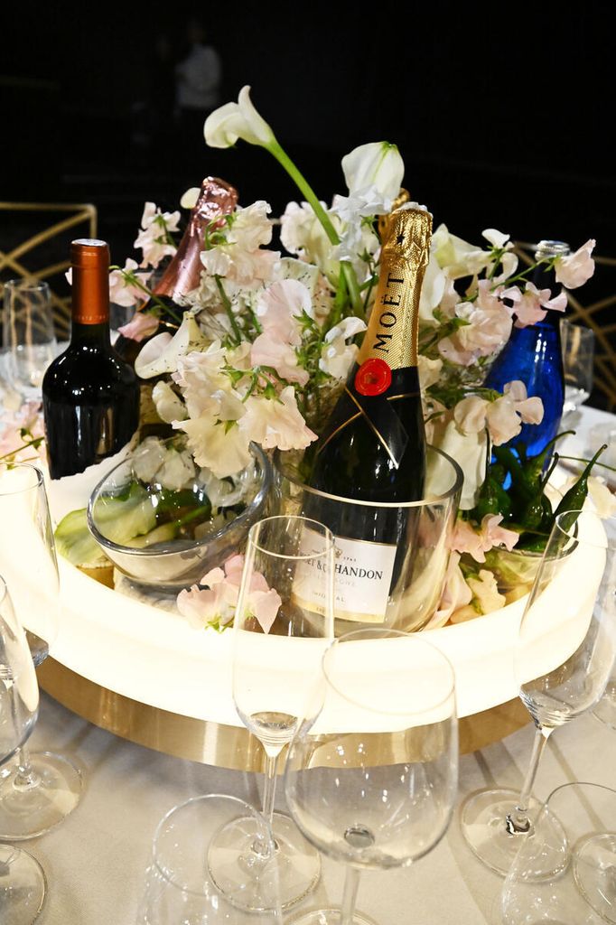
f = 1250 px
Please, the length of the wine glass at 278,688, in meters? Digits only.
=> 0.239
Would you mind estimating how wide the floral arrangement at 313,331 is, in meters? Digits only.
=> 0.380
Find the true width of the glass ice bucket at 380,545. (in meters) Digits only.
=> 0.139
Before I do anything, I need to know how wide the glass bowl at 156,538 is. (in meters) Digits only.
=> 0.123
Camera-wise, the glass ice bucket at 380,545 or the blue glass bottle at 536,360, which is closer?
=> glass ice bucket
